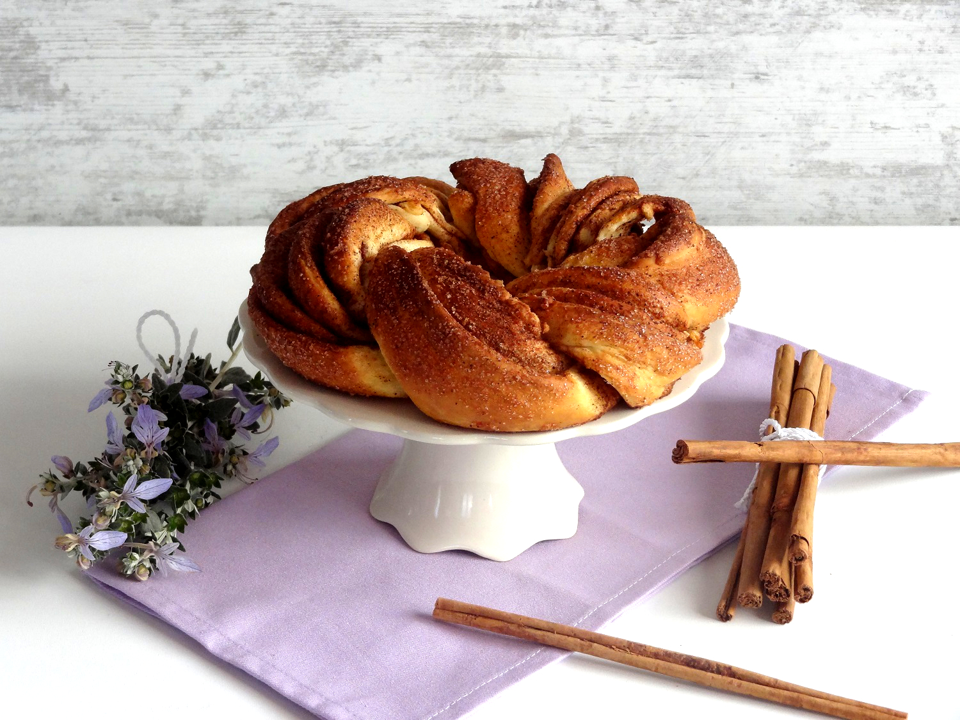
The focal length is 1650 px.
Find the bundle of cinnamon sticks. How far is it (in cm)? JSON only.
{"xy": [783, 498], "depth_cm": 82.6}
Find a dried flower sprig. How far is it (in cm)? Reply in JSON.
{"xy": [161, 457], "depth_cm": 82.7}
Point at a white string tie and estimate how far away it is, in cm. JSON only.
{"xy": [771, 438], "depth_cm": 87.8}
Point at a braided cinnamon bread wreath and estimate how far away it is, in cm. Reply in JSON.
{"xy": [493, 293], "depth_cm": 76.6}
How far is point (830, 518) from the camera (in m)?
0.860
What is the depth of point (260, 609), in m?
0.778
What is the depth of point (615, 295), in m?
0.776
